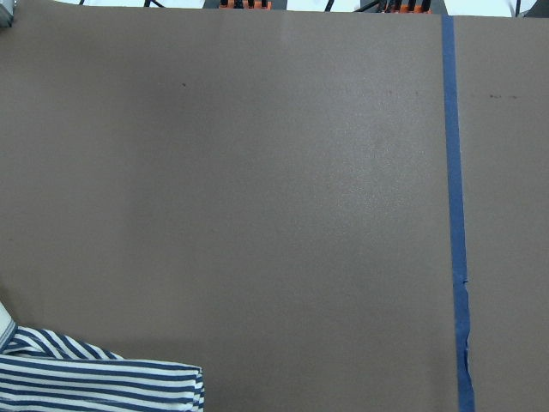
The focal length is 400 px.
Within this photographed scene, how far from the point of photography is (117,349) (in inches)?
10.58

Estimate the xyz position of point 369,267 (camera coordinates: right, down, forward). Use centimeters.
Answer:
(6.6, 4.4, 27.9)

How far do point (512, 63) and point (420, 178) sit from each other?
0.430 ft

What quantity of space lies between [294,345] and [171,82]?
8.99 inches

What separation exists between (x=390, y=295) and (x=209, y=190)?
151 mm

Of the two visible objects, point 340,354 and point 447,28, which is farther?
point 447,28

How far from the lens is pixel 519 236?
0.28 meters

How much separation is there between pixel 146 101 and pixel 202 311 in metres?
0.17

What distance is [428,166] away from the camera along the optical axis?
300 millimetres

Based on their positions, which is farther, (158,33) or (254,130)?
(158,33)

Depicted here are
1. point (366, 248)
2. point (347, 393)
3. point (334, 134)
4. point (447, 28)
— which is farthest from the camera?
point (447, 28)

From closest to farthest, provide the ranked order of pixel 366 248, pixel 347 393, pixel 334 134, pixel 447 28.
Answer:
pixel 347 393
pixel 366 248
pixel 334 134
pixel 447 28

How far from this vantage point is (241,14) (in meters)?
0.35

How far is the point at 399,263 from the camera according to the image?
0.916ft

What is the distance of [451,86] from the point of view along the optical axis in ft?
1.05

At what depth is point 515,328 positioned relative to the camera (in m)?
0.26

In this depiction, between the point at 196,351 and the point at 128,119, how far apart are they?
0.19m

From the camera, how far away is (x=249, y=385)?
259mm

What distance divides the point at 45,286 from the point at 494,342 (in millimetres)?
312

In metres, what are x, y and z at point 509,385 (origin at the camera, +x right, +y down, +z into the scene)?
(0.150, 0.116, 0.253)

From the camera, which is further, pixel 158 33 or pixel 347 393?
pixel 158 33

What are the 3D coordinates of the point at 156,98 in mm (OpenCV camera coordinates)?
(-98, -87, 325)

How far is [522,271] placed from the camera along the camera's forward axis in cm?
27.4
